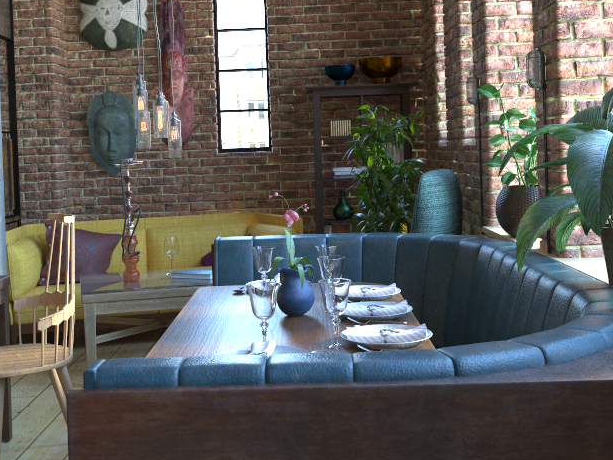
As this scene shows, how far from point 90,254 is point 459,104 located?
2638 mm

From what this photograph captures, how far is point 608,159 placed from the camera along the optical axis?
2276mm

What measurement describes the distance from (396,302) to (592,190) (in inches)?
45.6

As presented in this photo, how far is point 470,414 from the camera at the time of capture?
1.71m

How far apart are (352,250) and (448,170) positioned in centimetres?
88

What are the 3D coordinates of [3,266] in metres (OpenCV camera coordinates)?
(-1.84, 0.22, 5.32)

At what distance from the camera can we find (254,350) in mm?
2453

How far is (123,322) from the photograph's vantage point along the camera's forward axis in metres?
5.29

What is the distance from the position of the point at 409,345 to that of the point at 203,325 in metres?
0.76

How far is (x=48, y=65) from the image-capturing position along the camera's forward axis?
244 inches

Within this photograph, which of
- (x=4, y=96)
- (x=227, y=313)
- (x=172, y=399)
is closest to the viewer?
(x=172, y=399)

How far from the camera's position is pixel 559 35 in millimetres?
3059

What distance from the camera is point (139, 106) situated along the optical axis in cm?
493

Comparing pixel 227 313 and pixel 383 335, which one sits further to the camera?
pixel 227 313

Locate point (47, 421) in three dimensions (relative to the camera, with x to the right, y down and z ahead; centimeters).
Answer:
(-121, 89, 417)

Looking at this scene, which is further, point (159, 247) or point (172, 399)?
point (159, 247)

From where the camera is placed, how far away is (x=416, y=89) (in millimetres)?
6595

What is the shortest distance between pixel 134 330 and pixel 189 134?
206 cm

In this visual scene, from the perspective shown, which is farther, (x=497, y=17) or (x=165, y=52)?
(x=165, y=52)

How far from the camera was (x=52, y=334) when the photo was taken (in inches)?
242

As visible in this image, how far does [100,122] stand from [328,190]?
179 centimetres

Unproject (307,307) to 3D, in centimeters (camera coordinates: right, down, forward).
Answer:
(0, 26, 305)

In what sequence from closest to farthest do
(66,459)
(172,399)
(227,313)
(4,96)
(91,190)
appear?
(172,399), (227,313), (66,459), (4,96), (91,190)
